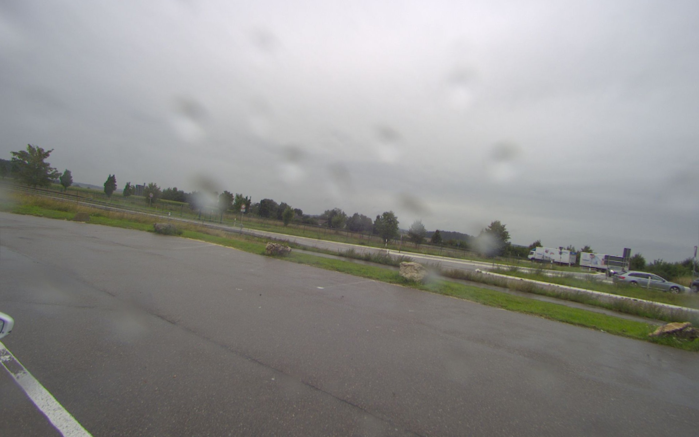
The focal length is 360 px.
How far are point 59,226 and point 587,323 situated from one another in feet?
60.4

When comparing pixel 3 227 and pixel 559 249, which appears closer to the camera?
pixel 3 227

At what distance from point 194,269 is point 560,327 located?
8215 millimetres

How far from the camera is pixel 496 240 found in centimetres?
5163

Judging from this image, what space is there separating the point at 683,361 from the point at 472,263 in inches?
1221

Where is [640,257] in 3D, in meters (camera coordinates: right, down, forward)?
(60.69, 5.88, 75.24)

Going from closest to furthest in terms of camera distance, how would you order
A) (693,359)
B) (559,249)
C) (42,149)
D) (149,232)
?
(693,359) → (149,232) → (42,149) → (559,249)

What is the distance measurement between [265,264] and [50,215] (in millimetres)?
14111

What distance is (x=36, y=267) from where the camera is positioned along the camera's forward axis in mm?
6894

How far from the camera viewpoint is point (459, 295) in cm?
973

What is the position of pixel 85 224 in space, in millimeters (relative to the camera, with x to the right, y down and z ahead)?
(-12186, -152, 16451)

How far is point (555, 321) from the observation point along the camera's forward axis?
793 cm

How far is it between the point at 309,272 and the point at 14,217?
14516 mm

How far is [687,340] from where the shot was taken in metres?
7.01

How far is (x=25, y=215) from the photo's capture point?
16.8 metres

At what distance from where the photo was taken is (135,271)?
7.66 m

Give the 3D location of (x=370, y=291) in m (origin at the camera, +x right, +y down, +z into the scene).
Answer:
(0.45, 1.46, 8.67)

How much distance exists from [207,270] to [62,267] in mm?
2775

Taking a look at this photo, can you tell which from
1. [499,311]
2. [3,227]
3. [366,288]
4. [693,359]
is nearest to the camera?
[693,359]

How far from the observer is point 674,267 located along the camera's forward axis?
71.4 m

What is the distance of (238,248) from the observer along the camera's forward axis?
14.7 metres

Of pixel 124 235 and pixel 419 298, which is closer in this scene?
pixel 419 298

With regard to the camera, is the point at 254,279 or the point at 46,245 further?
the point at 46,245
